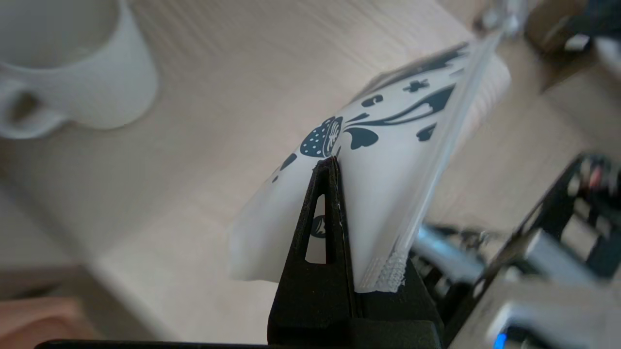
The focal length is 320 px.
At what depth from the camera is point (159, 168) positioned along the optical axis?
286 millimetres

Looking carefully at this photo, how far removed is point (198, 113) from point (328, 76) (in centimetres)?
14.2

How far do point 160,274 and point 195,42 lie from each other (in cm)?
23.0

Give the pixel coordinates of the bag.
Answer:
(387, 160)

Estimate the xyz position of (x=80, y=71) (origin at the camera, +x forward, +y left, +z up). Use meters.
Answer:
(0.213, 0.156, 0.074)

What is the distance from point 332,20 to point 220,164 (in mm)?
212

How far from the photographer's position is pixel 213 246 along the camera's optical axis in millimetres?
274

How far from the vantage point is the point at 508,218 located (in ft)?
4.04

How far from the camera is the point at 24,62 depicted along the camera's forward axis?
0.21 metres

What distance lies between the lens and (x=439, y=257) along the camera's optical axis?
34.42 inches

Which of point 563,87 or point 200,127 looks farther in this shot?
point 563,87

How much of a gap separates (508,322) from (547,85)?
1.35 m

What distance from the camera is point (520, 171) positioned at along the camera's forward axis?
128.5cm

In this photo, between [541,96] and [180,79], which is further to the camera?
[541,96]

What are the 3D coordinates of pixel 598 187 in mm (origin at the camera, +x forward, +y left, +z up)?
(539, -500, -14)

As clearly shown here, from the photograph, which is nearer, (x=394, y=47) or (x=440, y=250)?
(x=394, y=47)

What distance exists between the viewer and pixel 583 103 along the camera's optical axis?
130.3 cm

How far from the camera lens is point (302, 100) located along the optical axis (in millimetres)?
332

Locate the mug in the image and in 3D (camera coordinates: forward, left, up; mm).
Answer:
(73, 73), at (210, 159, 71)
